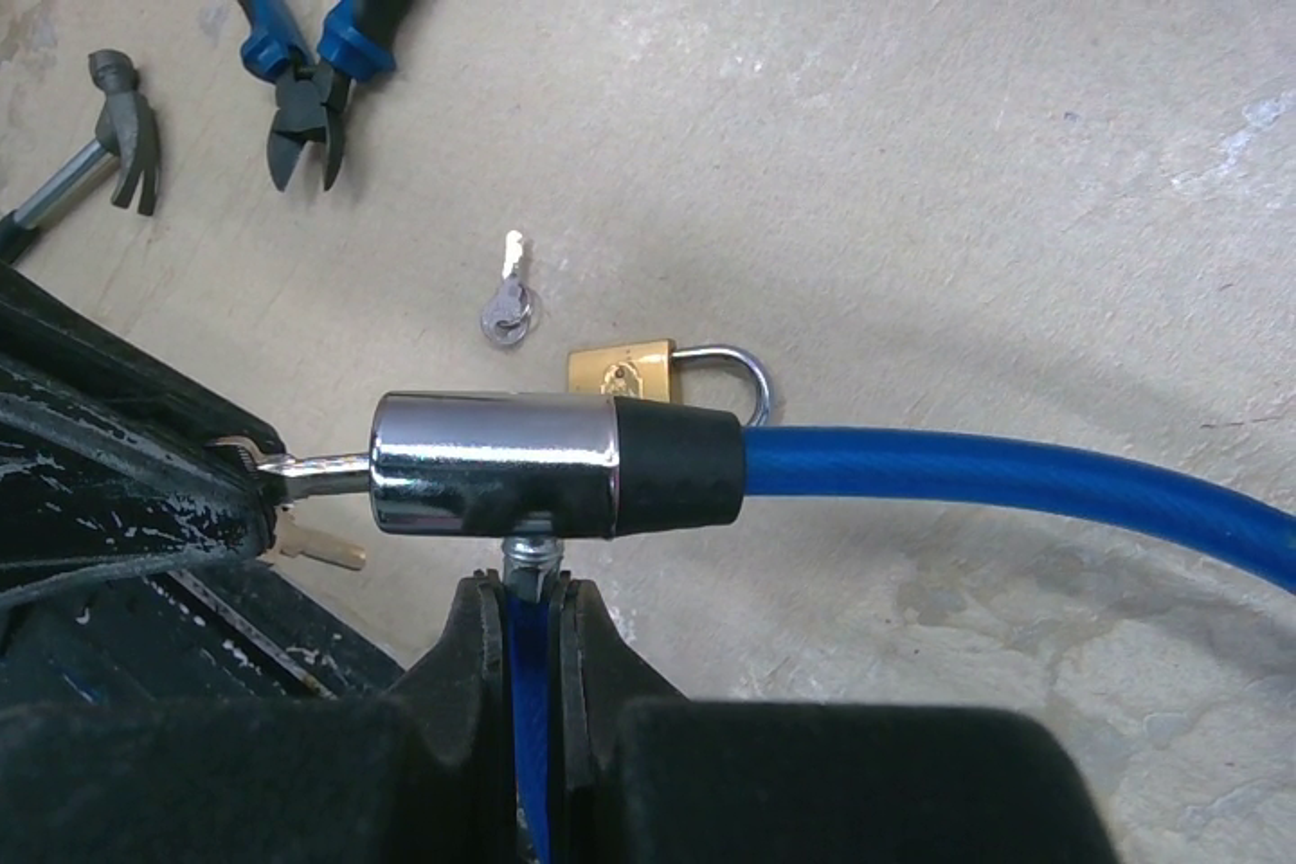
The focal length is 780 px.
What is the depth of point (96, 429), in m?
0.114
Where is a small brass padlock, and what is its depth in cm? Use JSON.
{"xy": [625, 369], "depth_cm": 22.1}
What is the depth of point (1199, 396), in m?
0.175
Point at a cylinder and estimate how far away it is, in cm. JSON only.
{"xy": [492, 463], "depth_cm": 12.1}
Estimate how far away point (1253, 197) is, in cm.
17.2
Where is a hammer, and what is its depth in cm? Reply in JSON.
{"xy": [126, 121], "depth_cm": 30.7}
